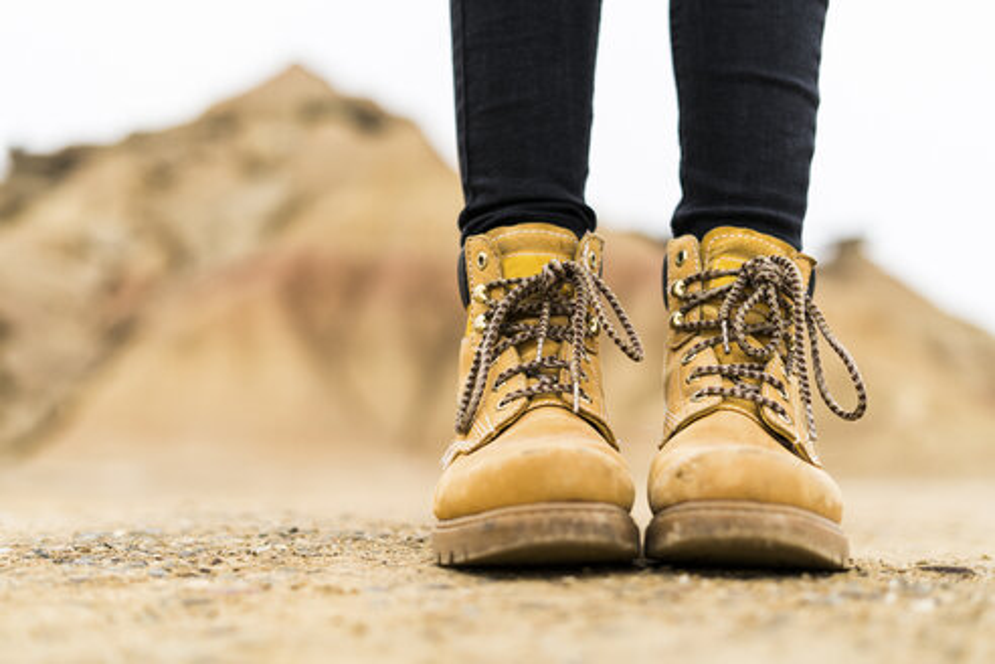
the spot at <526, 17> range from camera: 75 centimeters
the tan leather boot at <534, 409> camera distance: 73 centimeters
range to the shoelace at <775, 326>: 75 centimeters
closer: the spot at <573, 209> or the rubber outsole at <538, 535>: the rubber outsole at <538, 535>
